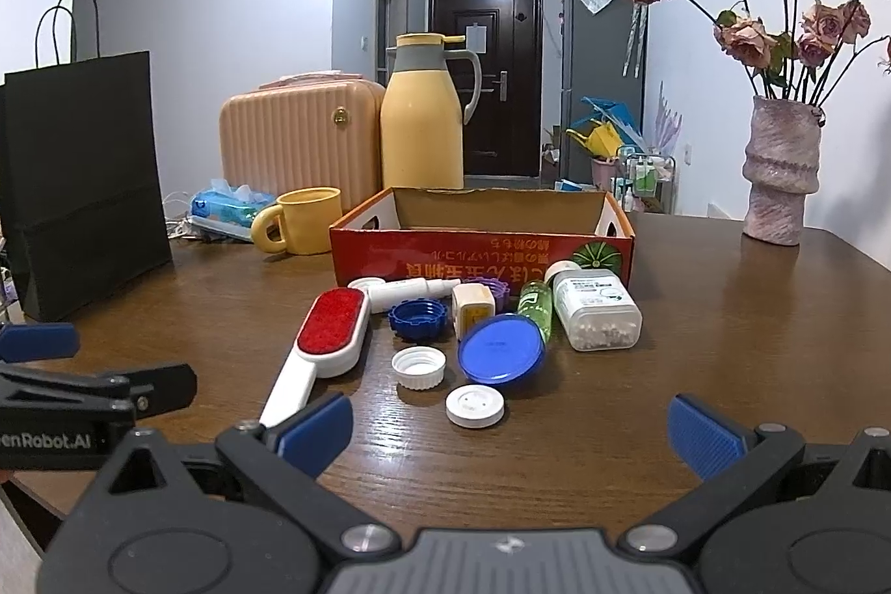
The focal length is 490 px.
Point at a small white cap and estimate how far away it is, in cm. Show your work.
Location: (476, 407)
Edges: (446, 406), (504, 406)
Apparent span = 504 - 446 = 58 px
Actual span ≈ 4.0 cm
Distance = focal length · actual span / apparent span = 490 · 4.0 / 58 = 33.8 cm
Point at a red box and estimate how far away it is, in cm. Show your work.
Location: (407, 233)
Edges: (330, 234), (633, 245)
Apparent span = √((633 - 330)² + (245 - 234)²) = 303 px
Actual span ≈ 32.1 cm
Distance = focal length · actual span / apparent span = 490 · 32.1 / 303 = 51.9 cm
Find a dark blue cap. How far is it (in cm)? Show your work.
Location: (501, 348)
Edges: (459, 363), (541, 336)
Apparent span = √((541 - 459)² + (363 - 336)²) = 86 px
Actual span ≈ 6.5 cm
Distance = focal length · actual span / apparent span = 490 · 6.5 / 86 = 37.0 cm
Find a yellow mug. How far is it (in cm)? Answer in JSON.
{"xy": [306, 213], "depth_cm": 61.1}
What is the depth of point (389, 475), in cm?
27.0
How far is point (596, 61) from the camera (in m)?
2.951
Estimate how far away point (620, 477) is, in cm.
27.3
